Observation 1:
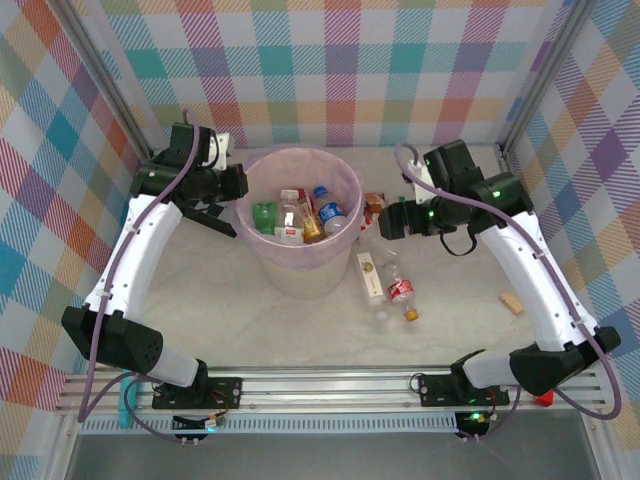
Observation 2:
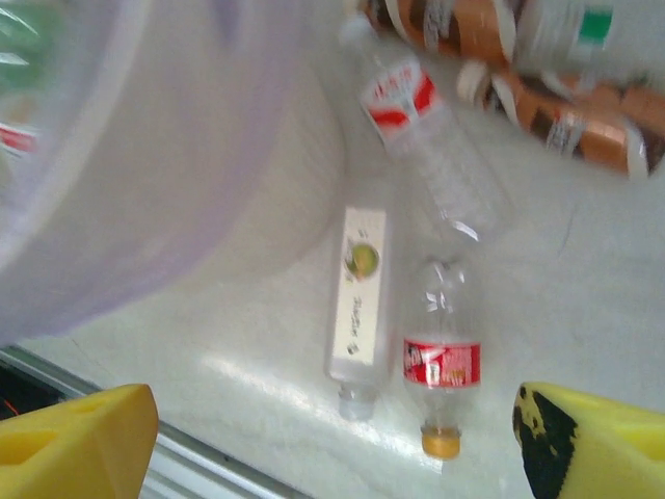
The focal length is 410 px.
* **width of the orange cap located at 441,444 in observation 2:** 2.9cm.
